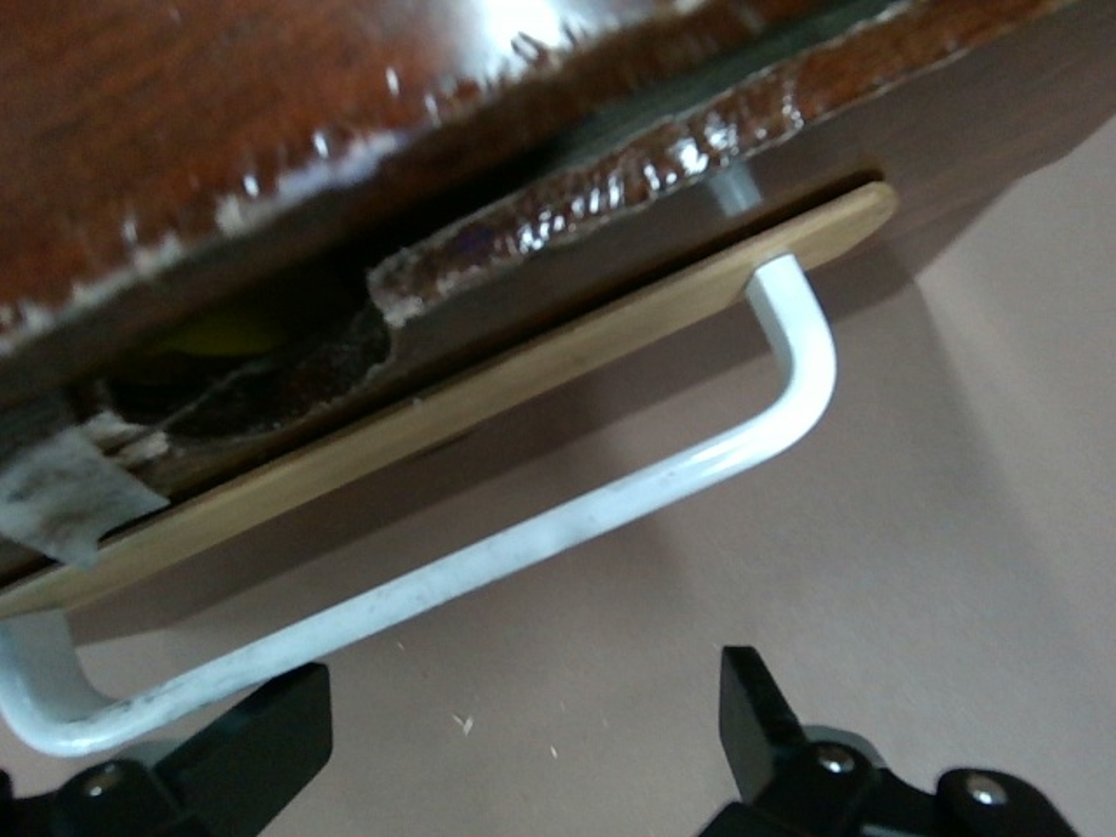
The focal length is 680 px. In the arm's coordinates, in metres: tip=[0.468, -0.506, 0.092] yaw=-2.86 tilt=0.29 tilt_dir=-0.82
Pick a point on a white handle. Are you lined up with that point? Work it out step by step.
White handle: at (53, 707)
Where the gripper would land: (573, 627)
Gap right in the picture ≈ -0.081 m
Gap up in the picture ≈ 0.004 m
Picture right, in the arm's axes = (cos(yaw), sin(yaw)) = (cos(-2.86), sin(-2.86)) = (-0.961, -0.278)
Picture up, in the arm's axes = (-sin(yaw), cos(yaw)) = (0.278, -0.961)
Move = gap right × picture right + gap up × picture up = -0.081 × (-0.961, -0.278) + 0.004 × (0.278, -0.961) = (0.079, 0.019) m
New position = tip + move = (0.468, -0.506) + (0.079, 0.019) = (0.547, -0.487) m
Distance to move = √(0.079² + 0.019²) = 0.081 m
Lined up (within 0.02 m)? 0.081 ≥ 0.02, so no
